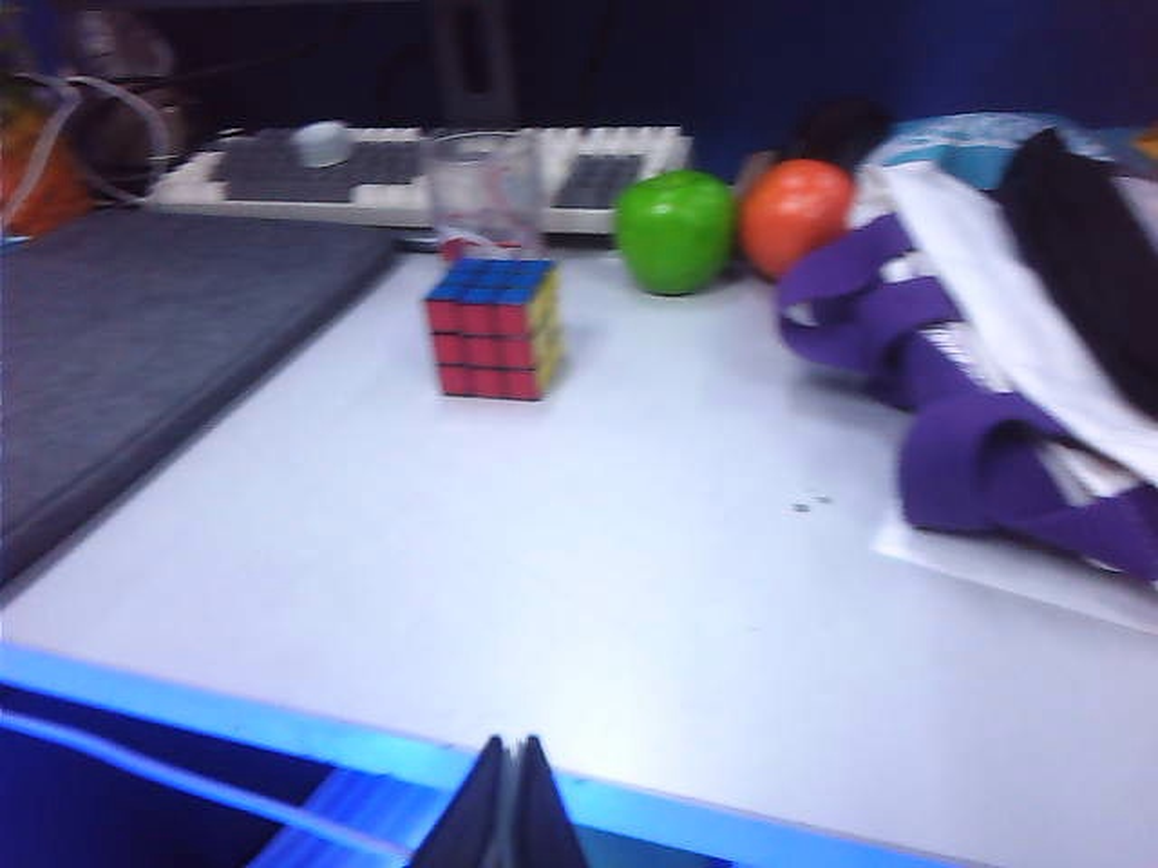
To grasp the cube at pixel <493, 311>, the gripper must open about 74mm.
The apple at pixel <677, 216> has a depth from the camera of 503mm.
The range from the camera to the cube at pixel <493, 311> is 412mm.
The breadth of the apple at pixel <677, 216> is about 73mm.
